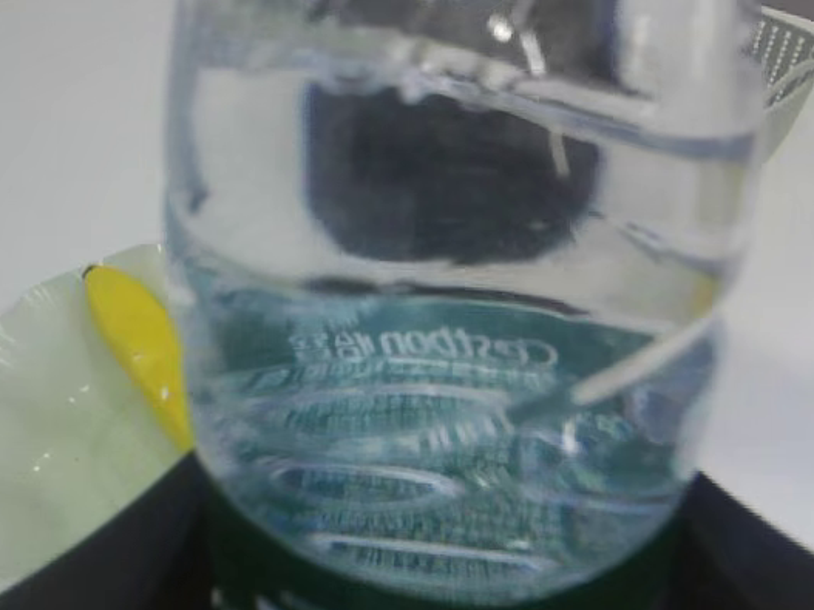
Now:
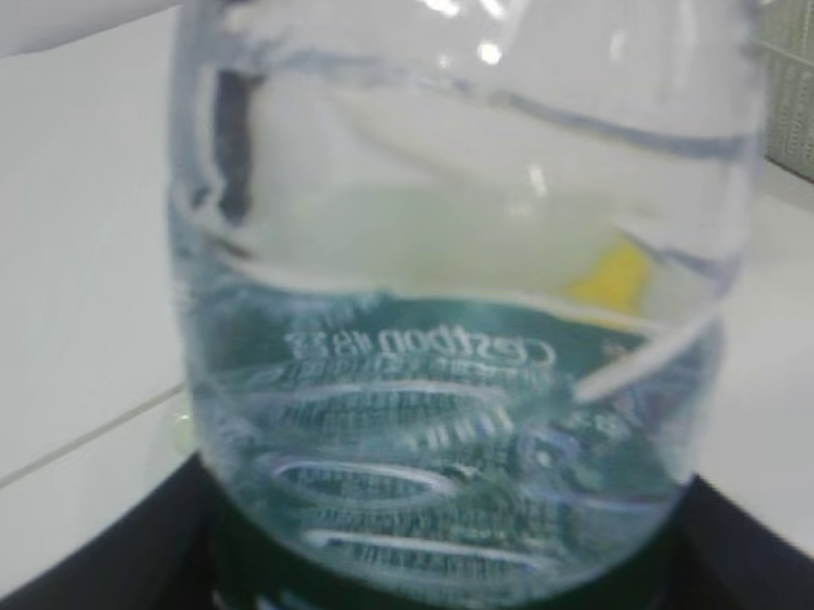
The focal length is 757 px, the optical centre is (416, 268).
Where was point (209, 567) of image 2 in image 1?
on the gripper
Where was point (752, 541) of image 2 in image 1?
on the gripper
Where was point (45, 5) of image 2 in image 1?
out of view
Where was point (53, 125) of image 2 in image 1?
out of view
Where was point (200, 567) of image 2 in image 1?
on the gripper
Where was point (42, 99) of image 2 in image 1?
out of view
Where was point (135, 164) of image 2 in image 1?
out of view
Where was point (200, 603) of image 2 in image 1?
on the gripper
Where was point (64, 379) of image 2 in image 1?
out of view
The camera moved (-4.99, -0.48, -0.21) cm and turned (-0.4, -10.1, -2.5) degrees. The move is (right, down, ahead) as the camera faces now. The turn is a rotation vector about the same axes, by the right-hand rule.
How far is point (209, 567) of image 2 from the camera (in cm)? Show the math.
Same point in image 1: it moves with the camera, so can't triangulate
Depth ≈ 8.4 cm
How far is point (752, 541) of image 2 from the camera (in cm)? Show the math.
Same point in image 1: it moves with the camera, so can't triangulate
Depth ≈ 8.1 cm
